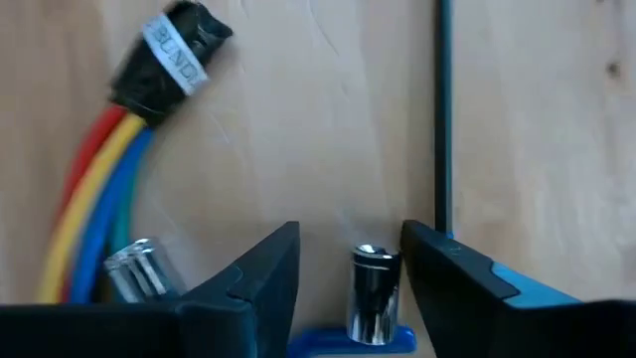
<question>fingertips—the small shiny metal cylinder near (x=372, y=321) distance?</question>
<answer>2.7 cm.</answer>
